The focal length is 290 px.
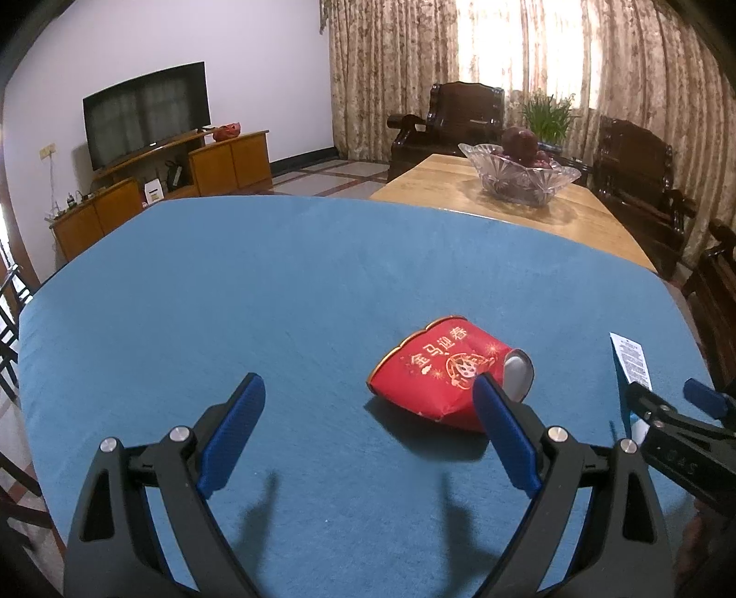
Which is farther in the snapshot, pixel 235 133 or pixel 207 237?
pixel 235 133

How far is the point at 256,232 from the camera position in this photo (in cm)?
40.0

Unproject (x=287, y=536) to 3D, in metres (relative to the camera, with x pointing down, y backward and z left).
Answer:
(0.125, -0.106, 0.043)

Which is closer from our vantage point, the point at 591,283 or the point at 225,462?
the point at 225,462

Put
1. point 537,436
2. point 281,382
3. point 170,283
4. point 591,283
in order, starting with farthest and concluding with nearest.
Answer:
point 170,283 > point 591,283 > point 281,382 > point 537,436

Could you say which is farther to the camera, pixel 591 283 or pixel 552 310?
pixel 591 283

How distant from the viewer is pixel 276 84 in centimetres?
237.4

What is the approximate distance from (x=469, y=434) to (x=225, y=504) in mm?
154

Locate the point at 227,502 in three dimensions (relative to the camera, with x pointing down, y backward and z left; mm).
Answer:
(117, -118, 82)

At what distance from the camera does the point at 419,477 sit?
0.13 metres

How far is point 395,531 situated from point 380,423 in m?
0.07

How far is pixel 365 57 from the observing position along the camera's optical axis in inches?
95.97

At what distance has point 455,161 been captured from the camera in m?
0.82

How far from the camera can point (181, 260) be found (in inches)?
13.86

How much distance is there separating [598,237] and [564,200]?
214mm

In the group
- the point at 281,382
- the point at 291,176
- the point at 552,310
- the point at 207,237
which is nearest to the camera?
the point at 281,382

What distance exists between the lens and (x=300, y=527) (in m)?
0.11

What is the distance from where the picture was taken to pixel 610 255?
1.073 ft

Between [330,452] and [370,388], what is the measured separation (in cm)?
4.7

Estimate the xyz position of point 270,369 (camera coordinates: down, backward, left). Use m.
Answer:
(0.053, -0.200, 0.073)

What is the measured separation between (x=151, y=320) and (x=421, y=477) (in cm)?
30.3

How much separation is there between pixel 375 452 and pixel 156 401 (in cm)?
17.5

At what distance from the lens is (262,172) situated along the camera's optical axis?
2.38m
